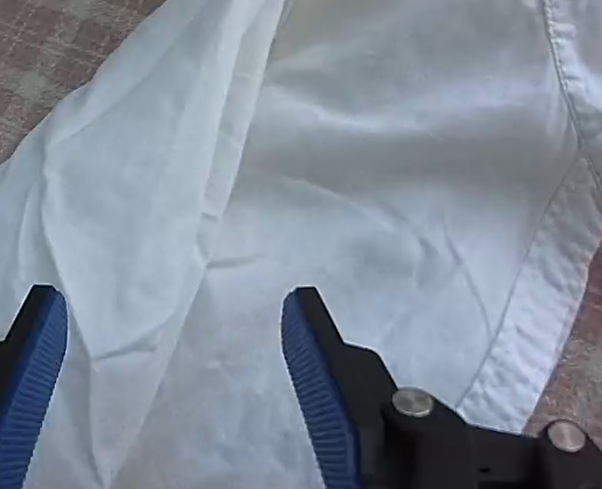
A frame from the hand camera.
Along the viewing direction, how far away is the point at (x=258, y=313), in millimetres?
161
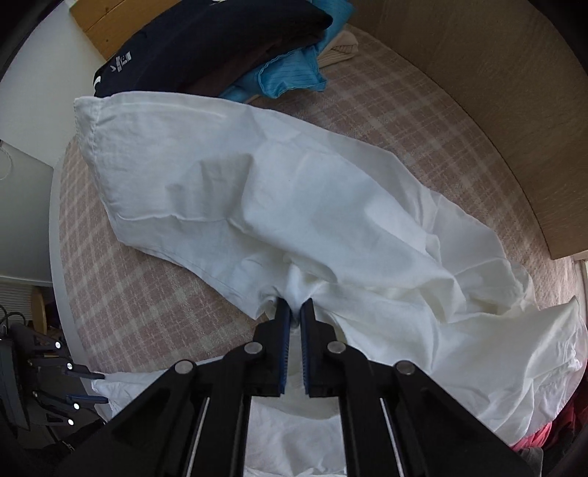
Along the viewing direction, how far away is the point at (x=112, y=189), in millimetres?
118
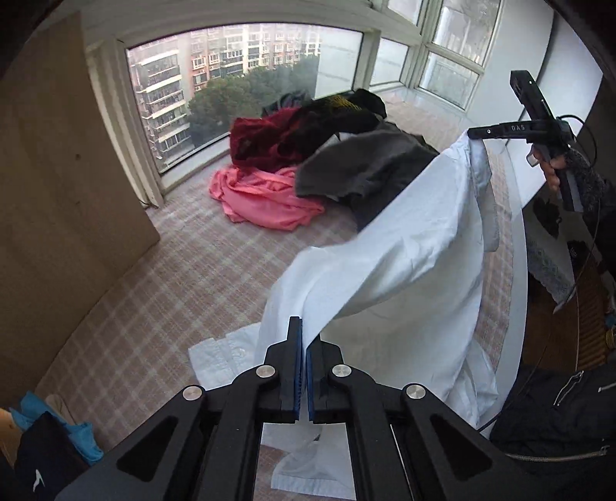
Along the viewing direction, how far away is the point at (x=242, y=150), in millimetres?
395
